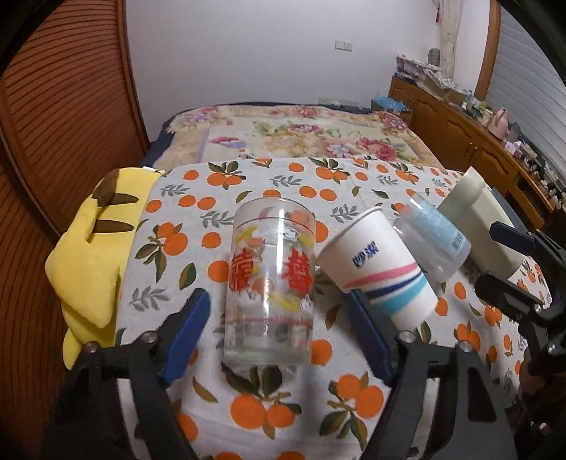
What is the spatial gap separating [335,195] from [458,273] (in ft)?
0.60

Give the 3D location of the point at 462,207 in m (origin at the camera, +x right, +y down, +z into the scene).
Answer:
(0.197, -0.026, 0.185)

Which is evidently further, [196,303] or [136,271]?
[136,271]

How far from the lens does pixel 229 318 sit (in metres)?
0.12

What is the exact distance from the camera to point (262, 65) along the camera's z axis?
150.3cm

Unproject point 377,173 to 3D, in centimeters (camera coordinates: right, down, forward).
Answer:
(14.2, -8.5, 30.3)

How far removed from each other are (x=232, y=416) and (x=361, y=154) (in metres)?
0.96

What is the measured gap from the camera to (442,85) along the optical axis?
108.2 cm

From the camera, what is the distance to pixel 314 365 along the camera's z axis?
5.47 inches

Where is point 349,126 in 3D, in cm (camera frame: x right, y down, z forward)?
(35.6, -55.0, 105.3)

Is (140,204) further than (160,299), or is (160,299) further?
(140,204)

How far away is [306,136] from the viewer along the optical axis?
90.6 centimetres

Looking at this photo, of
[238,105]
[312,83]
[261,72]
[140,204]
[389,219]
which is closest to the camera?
[389,219]

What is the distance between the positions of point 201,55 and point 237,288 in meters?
1.99

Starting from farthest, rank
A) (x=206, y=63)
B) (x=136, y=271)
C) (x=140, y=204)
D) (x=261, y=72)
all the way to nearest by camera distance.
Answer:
(x=261, y=72) → (x=206, y=63) → (x=140, y=204) → (x=136, y=271)

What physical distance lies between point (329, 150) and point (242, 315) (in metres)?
0.85

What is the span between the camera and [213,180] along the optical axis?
25.8 centimetres

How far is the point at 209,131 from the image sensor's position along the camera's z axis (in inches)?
33.64

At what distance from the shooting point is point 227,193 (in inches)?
9.65

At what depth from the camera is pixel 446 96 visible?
1128 mm

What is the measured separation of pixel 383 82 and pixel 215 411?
2544 mm

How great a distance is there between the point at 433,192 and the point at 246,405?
1.204 feet

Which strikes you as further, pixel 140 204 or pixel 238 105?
pixel 238 105
